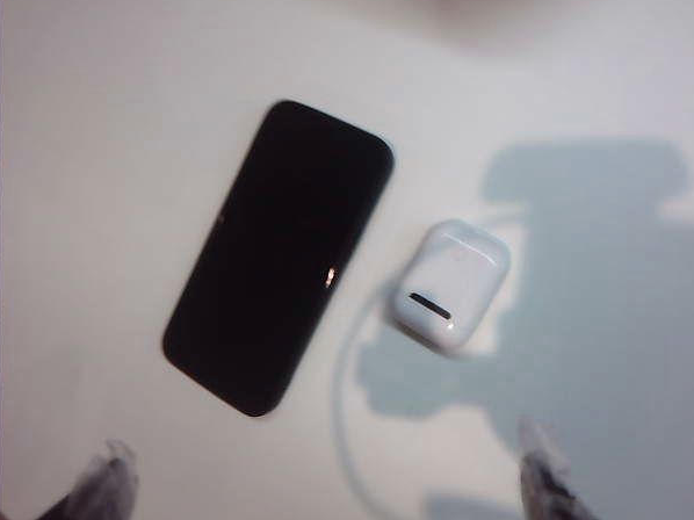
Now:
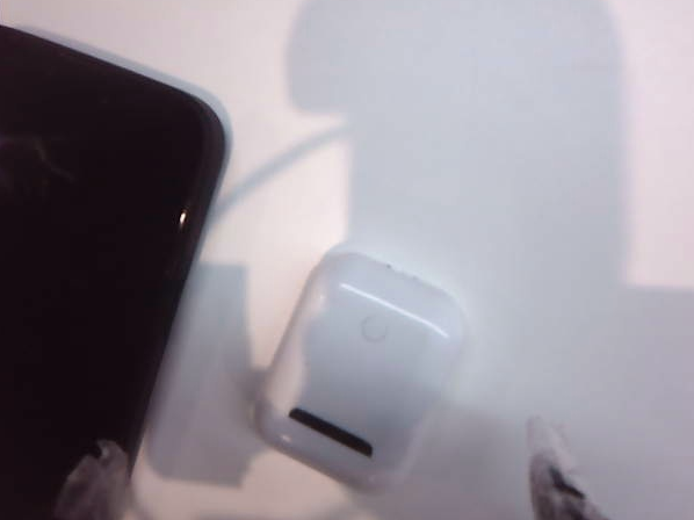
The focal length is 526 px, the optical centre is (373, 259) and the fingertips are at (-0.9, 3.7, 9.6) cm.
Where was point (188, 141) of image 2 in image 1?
[376, 160]
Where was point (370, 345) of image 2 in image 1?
[455, 263]
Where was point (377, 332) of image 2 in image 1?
[460, 257]
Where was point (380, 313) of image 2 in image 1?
[463, 249]
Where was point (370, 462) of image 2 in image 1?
[448, 322]
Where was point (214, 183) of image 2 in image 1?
[383, 183]
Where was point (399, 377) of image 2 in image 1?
[468, 281]
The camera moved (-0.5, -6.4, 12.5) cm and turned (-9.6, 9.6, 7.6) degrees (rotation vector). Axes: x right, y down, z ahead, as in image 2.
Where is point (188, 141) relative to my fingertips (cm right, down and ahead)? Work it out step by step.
In image 1: (376, 160)
Lens distortion: small
With the camera's turn undone = (376, 160) rotated by (9.6, -9.6, -7.6) degrees = (265, 69)
Parallax in x = 265 - 188 = 77 px
Pixels from centre = 265 - 373 = -108 px
Depth = (focal length * move right - pixels from centre * move ahead) / parallax = (526 * (-0.5) - (-108) * 12.5) / 77 = (-263 - (-1350)) / 77 = 1087 / 77 = 14.1 cm
Right of the camera = (x - centre x) * depth / focal length = (188 - 373) * 14.1 / 526 = -5.0 cm
Down from the camera = (y - centre y) * depth / focal length = (141 - 259) * 14.1 / 526 = -3.2 cm
From the fingertips = (right, down, depth) - fingertips = (-5.0, -3.2, 14.1) - (-0.9, 3.7, 9.6) = (-4.1, -6.9, 4.5) cm
If I closed now, would that point be between the fingertips? no
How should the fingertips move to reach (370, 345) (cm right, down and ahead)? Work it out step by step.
In image 1: (455, 263)
Lens distortion: small
With the camera's turn undone = (455, 263) rotated by (9.6, -9.6, -7.6) degrees = (361, 170)
Parallax in y = 170 - 345 = -175 px
Pixels from centre = 170 - 259 = -89 px
Depth = (focal length * move down - pixels from centre * move ahead) / parallax = (526 * (-6.4) - (-89) * 12.5) / (-175) = (-3366.4 - (-1112.5)) / (-175) = -2253.9 / (-175) = 12.9 cm
Right of the camera = (x - centre x) * depth / focal length = (370 - 373) * 12.9 / 526 = -0.1 cm
Down from the camera = (y - centre y) * depth / focal length = (345 - 259) * 12.9 / 526 = 2.1 cm
From the fingertips = (right, down, depth) - fingertips = (-0.1, 2.1, 12.9) - (-0.9, 3.7, 9.6) = (0.8, -1.6, 3.3) cm
If I closed now, would that point be between the fingertips? no
